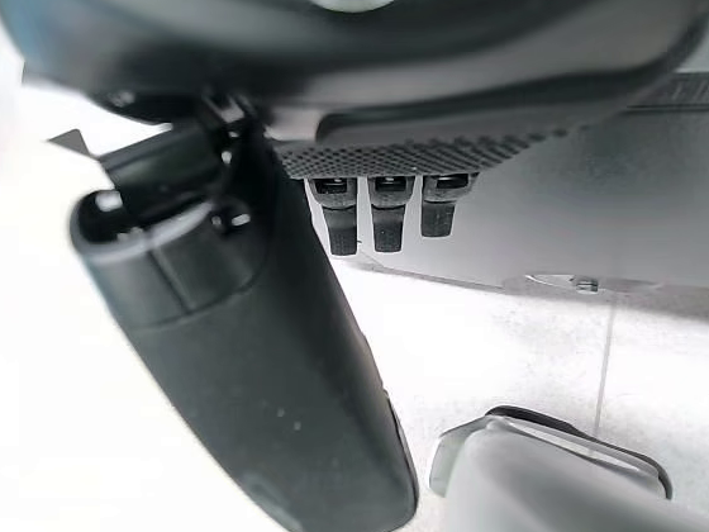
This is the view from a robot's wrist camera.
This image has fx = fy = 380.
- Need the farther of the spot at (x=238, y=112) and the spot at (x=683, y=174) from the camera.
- The spot at (x=683, y=174)
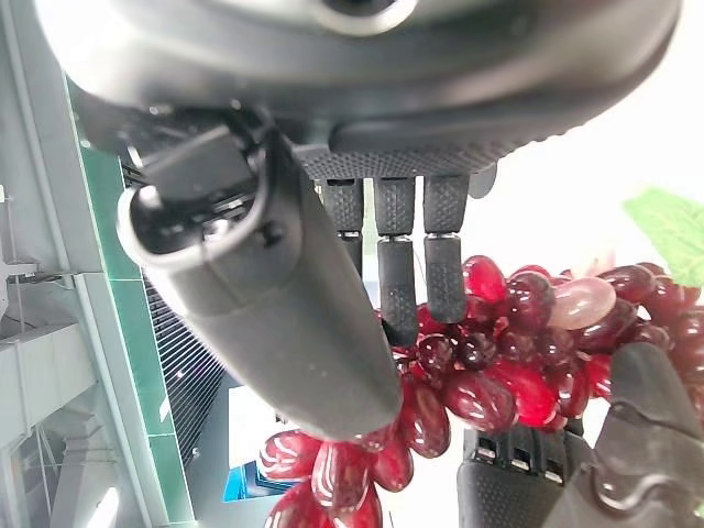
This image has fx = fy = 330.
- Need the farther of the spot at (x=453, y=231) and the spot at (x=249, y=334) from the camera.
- The spot at (x=453, y=231)
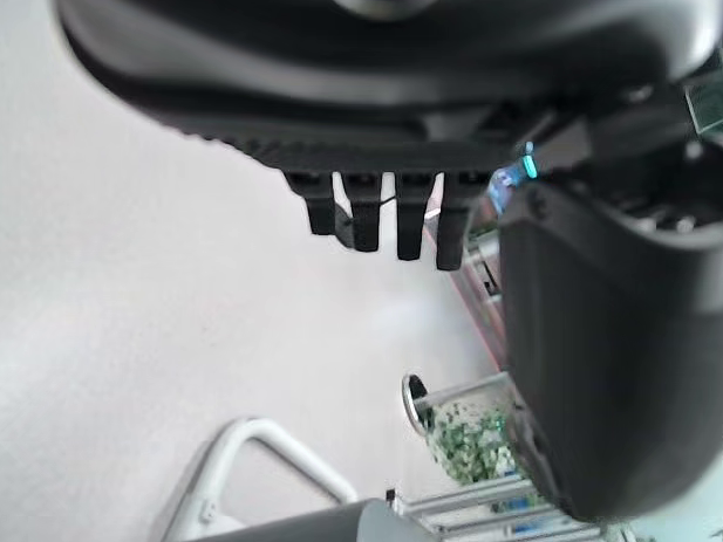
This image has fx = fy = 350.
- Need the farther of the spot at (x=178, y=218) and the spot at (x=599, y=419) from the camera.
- The spot at (x=178, y=218)
